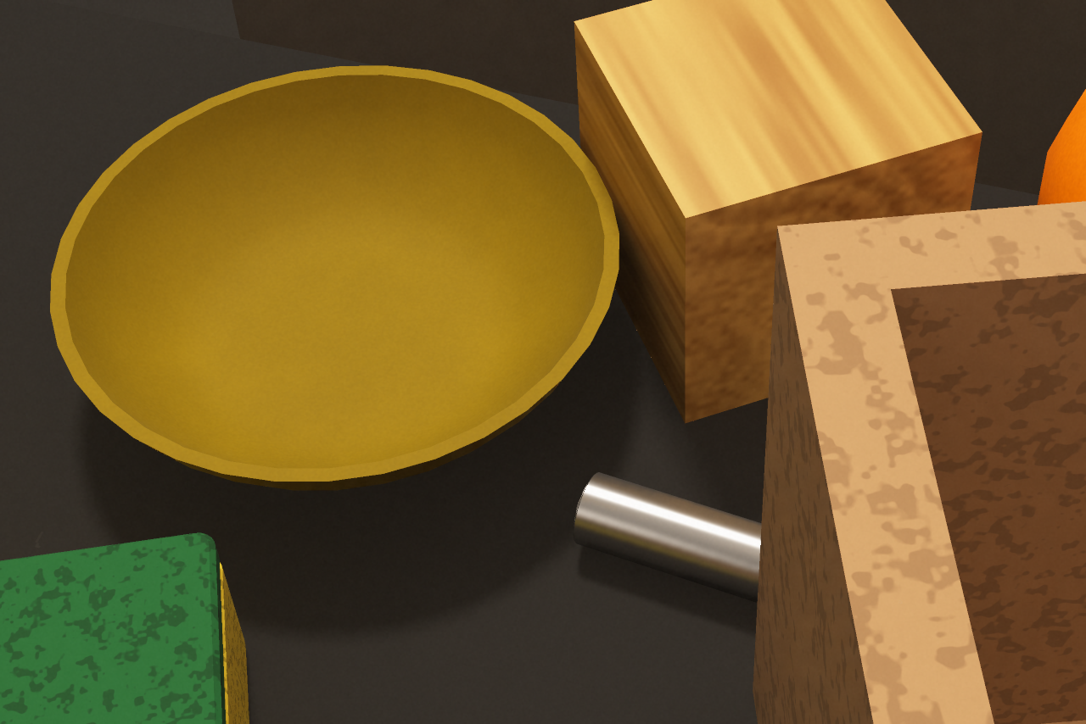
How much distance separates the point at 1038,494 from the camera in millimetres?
298

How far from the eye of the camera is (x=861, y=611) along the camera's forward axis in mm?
230

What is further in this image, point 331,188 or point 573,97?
point 573,97

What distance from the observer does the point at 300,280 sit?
428mm

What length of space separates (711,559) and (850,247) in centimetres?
11.2

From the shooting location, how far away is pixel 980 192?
0.44 metres

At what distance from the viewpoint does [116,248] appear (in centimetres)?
41.4

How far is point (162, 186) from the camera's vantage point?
0.42 metres

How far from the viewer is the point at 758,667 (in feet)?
1.14

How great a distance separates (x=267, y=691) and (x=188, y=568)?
0.04m

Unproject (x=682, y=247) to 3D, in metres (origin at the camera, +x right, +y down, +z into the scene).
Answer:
(0.025, -0.021, 0.365)

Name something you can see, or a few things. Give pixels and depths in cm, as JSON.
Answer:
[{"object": "bowl", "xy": [335, 276], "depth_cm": 42.8}]

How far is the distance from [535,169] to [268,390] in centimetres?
7.3

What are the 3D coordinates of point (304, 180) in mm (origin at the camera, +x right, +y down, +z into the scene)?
(-52, -40, 437)

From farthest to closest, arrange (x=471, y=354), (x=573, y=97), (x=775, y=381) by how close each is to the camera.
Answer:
(x=573, y=97)
(x=471, y=354)
(x=775, y=381)

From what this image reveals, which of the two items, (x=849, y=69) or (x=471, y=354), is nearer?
(x=849, y=69)

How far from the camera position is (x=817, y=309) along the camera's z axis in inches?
10.23

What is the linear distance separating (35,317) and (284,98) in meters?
0.07
